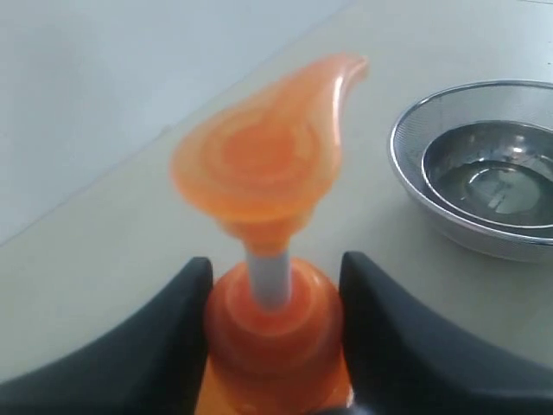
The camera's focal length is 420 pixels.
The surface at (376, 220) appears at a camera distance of 43.9 cm.
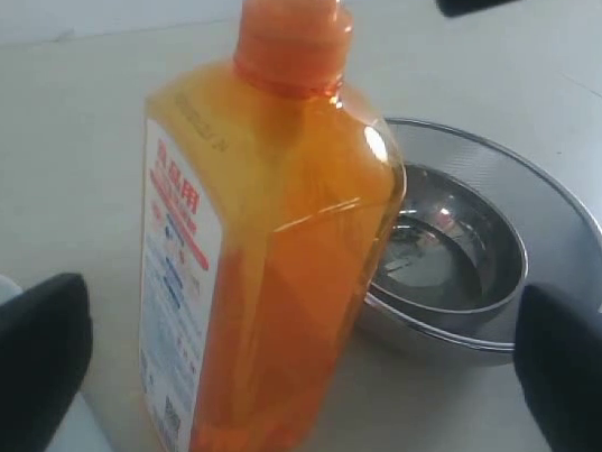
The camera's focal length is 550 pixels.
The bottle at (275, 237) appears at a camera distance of 17.5 cm.
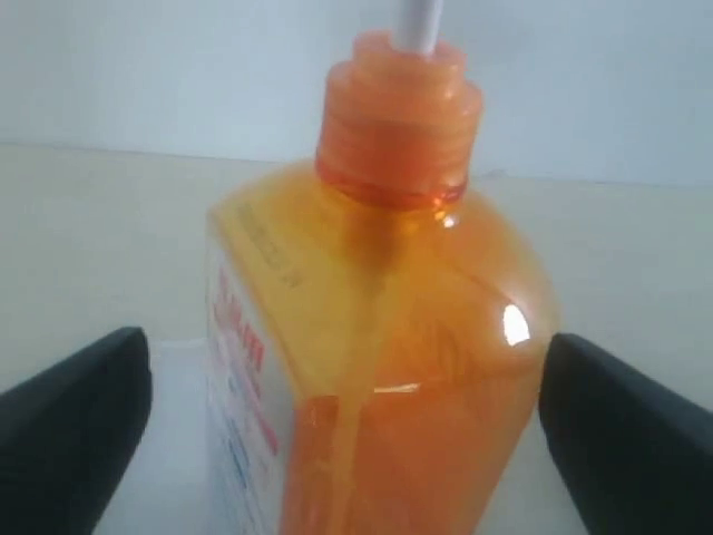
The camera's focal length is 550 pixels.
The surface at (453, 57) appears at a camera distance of 53.9 cm.
